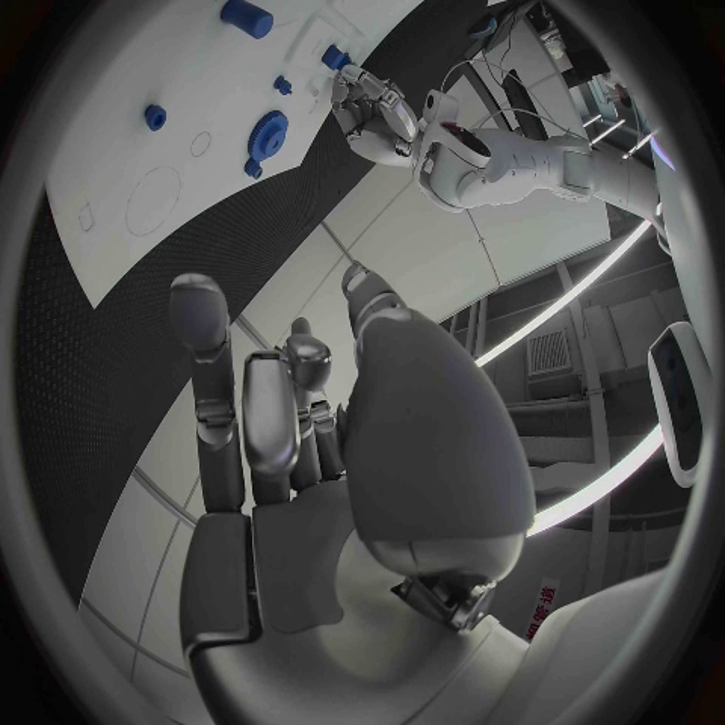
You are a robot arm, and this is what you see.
Compute the norm of the vector from the spot at 378,243 to the spot at 453,305.
(a) 1.837m
(b) 1.135m
(c) 0.701m
c

distance camera the spot at 378,243
(a) 1.388m
(b) 2.406m
(c) 4.171m
(d) 0.801m
a

Find the depth of the spot at 243,292.
(a) 1.701m
(b) 0.644m
(c) 1.047m
(d) 2.765m
b

How much is the distance from the spot at 470,234 to the spot at 305,163?
(a) 0.277m
(b) 1.280m
(c) 0.595m
(d) 2.754m
b

Estimate depth: the spot at 509,259.
(a) 1.180m
(b) 0.590m
a

I'd like the distance from the camera to the spot at 470,234.
(a) 1.201m
(b) 0.625m
a

What's the camera's distance to the spot at 305,163?
(a) 0.368m
(b) 0.607m
(c) 1.002m
a

